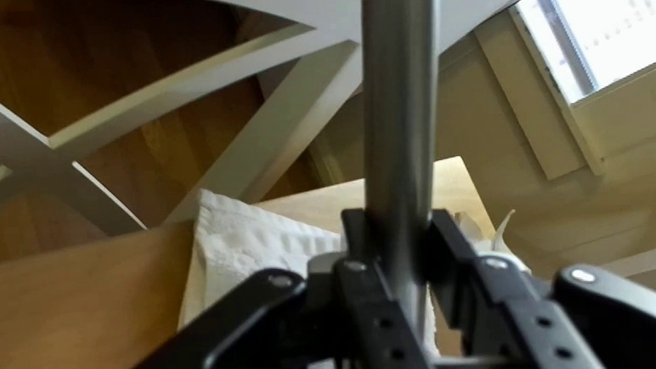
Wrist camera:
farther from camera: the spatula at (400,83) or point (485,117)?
point (485,117)

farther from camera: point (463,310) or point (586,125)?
point (586,125)

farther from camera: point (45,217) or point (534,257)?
point (534,257)

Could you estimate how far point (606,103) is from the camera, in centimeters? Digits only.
104.5

